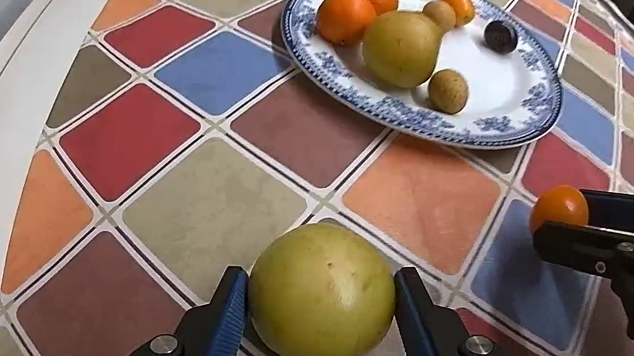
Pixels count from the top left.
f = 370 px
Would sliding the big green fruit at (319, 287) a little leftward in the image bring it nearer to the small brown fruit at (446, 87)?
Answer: no
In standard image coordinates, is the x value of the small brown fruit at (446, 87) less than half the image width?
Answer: no
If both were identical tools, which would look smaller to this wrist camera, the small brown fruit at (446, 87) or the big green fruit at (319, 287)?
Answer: the small brown fruit
